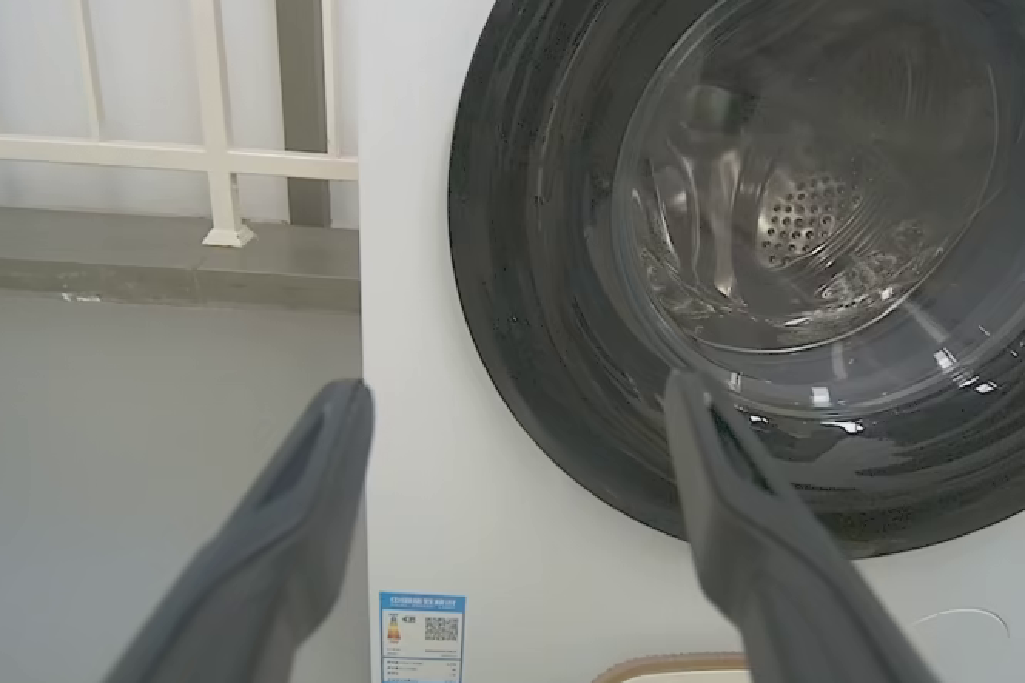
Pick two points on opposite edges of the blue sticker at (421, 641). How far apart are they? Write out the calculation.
Real size ≈ 6.3 cm
Edges: (379, 640), (463, 642)
Apparent size = √((463 − 379)² + (642 − 640)²) = 84 px
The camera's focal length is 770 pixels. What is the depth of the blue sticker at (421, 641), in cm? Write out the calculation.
Distance = focal length × real size / apparent size = 770 × 6.3 / 84 = 57.8 cm
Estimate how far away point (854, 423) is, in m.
0.49
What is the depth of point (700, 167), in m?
0.46
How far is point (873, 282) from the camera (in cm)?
51.0
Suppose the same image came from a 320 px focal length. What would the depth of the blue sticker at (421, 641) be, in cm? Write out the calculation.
Distance = focal length × real size / apparent size = 320 × 6.3 / 84 = 24.0 cm
